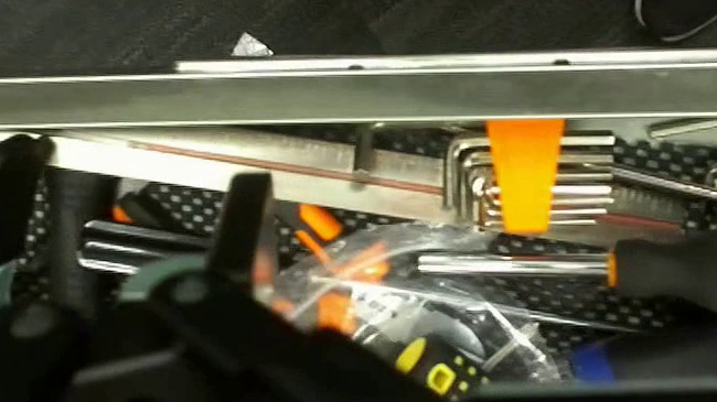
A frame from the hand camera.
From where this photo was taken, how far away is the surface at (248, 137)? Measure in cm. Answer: I'd say 32.1 centimeters.
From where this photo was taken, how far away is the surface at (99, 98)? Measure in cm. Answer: I'd say 28.4 centimeters.
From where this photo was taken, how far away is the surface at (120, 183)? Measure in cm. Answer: I'd say 34.6 centimeters.
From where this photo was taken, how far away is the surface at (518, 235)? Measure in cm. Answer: I'd say 33.3 centimeters.
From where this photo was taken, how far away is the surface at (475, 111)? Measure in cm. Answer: I'd say 26.8 centimeters.
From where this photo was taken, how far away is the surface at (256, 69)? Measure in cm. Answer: I'd say 28.3 centimeters.
